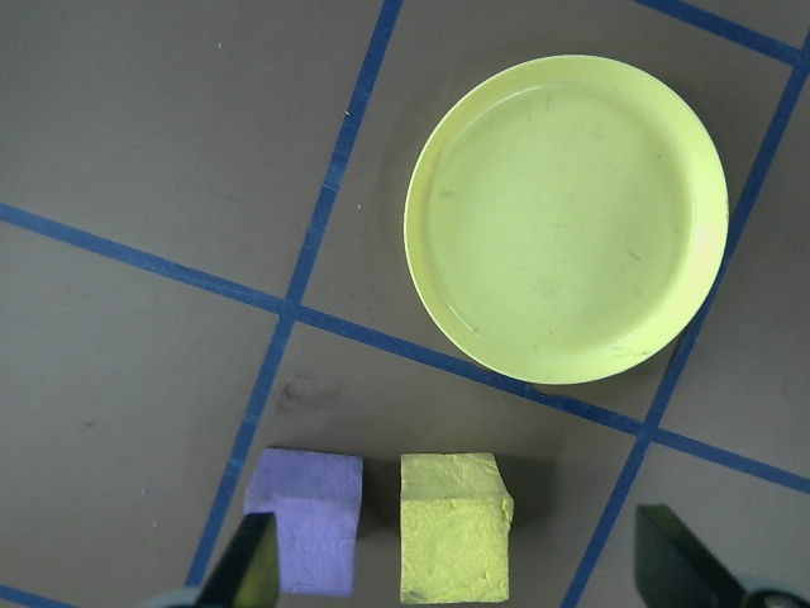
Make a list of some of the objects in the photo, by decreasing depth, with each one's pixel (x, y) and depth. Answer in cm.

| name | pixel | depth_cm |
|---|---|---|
| yellow plate | [566, 219] | 34.4 |
| purple block | [314, 498] | 30.8 |

